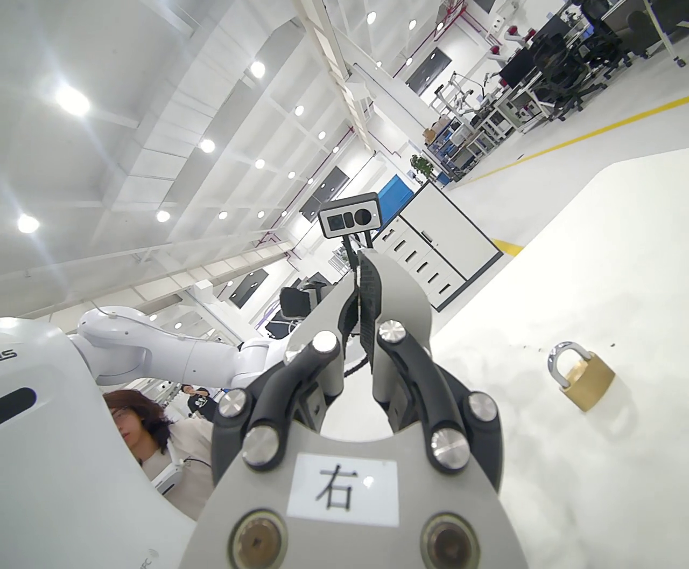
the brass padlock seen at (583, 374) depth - 0.22 meters
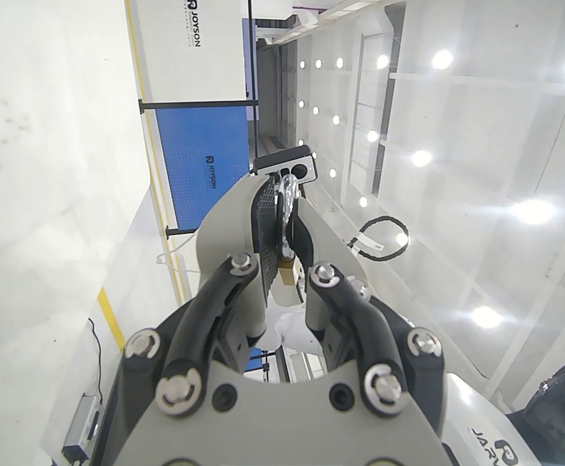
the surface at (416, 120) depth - 4.55 meters
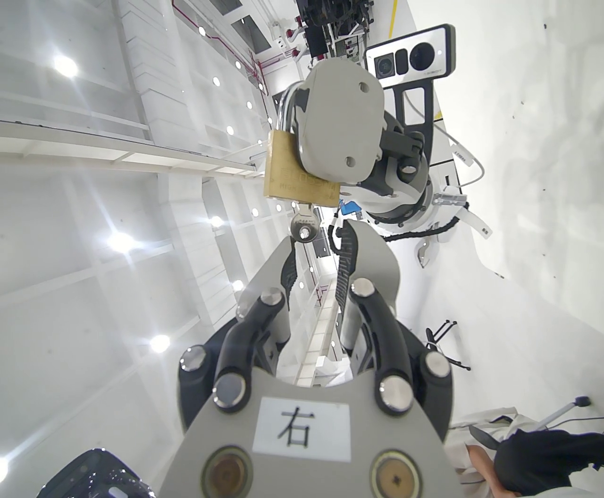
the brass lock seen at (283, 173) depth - 0.12 meters
